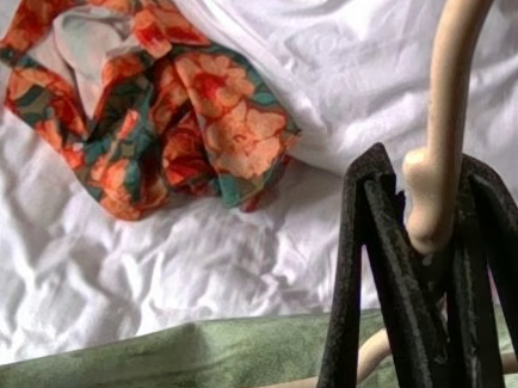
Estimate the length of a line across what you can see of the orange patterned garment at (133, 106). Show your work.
True span: about 22.9 cm
Opposite edges: (78, 180), (194, 28)
Span in the image = sqrt((194 - 78)^2 + (180 - 28)^2) = 191 px
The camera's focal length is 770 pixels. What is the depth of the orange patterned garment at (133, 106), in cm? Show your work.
Distance = focal length * true span / span in the image = 770 * 22.9 / 191 = 92.3 cm
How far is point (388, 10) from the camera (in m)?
0.853
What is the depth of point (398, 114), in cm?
88.9
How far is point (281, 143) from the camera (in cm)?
87.0
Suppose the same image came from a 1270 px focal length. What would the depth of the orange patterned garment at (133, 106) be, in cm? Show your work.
Distance = focal length * true span / span in the image = 1270 * 22.9 / 191 = 152.3 cm
